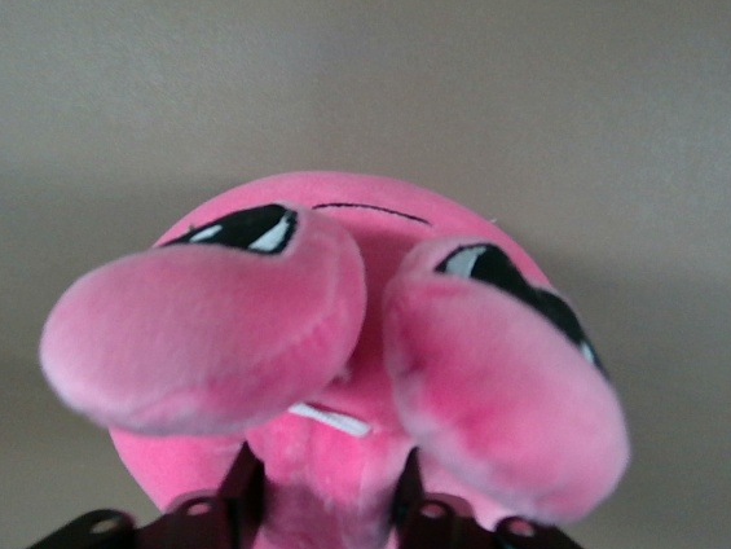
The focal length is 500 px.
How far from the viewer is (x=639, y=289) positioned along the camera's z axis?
0.243 metres

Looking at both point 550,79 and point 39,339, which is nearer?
point 550,79

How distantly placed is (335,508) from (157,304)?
0.075m

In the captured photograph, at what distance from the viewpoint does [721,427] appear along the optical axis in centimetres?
25.6

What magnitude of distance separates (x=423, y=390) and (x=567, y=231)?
0.490 feet

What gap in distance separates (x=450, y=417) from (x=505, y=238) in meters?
0.133

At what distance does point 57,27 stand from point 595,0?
241 millimetres

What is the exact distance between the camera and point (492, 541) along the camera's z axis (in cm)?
10.9

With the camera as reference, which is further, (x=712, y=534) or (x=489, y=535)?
(x=712, y=534)

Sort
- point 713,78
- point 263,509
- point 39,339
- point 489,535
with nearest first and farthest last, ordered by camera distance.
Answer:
point 489,535
point 263,509
point 713,78
point 39,339

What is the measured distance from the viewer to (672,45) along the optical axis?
0.728 ft

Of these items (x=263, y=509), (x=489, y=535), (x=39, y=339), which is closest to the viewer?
(x=489, y=535)

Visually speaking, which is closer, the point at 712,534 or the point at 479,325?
the point at 479,325

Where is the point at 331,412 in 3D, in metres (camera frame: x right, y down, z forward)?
(-0.009, 0.038, 0.136)

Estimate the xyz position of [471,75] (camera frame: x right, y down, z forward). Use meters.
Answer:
(0.048, -0.089, 0.227)

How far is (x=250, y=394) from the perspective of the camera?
10.8cm

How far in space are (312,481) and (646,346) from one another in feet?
0.632

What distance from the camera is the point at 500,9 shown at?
0.221 m

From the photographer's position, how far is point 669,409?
0.255m

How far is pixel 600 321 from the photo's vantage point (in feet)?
0.813

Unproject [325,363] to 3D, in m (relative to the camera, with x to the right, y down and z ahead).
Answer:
(-0.009, 0.021, 0.118)

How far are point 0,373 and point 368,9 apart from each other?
0.263m

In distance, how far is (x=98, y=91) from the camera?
23.4 cm
